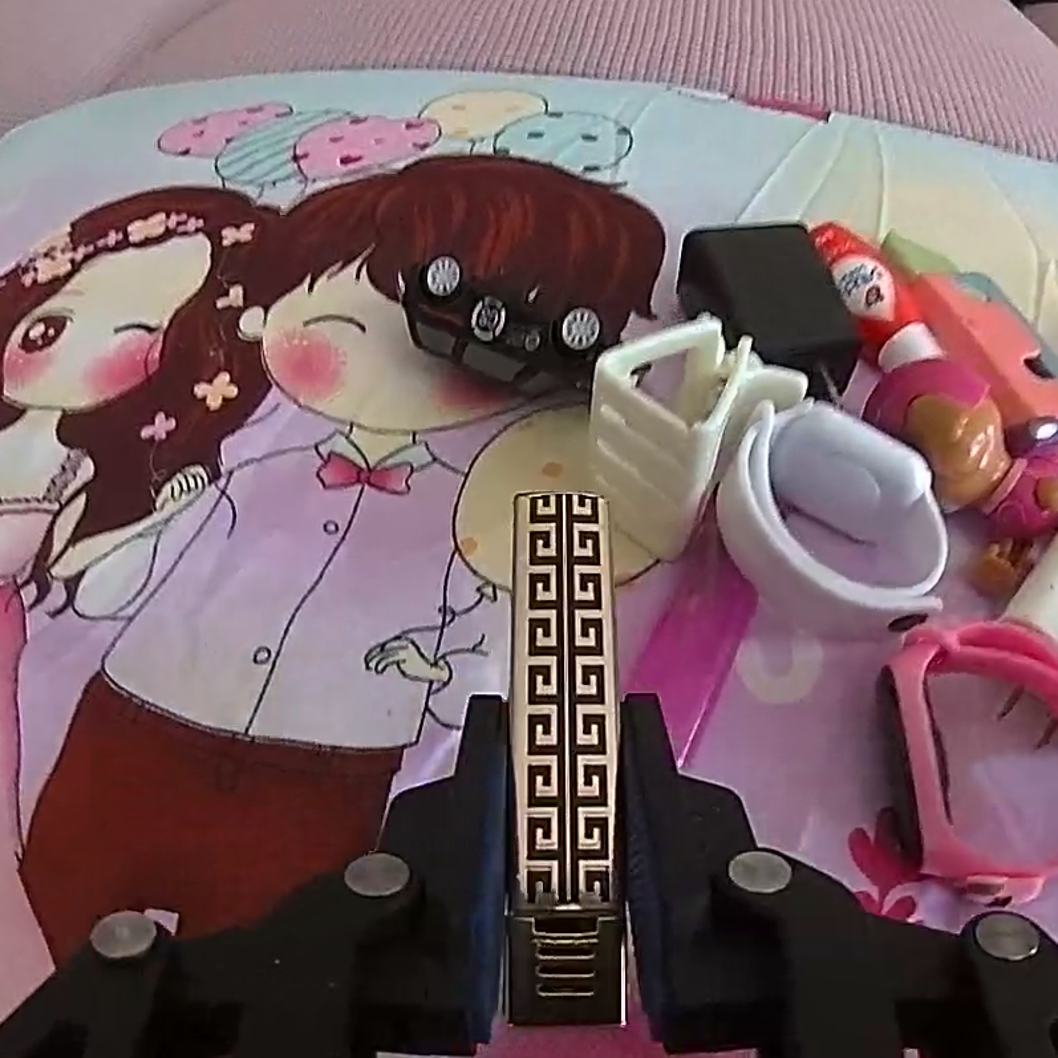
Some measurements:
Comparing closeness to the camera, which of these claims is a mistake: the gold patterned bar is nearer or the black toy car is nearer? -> the black toy car is nearer
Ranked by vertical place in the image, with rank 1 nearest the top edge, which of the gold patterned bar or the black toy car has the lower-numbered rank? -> the black toy car
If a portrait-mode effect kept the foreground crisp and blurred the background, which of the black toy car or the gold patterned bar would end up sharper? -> the gold patterned bar
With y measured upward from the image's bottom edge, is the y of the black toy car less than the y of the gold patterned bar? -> no
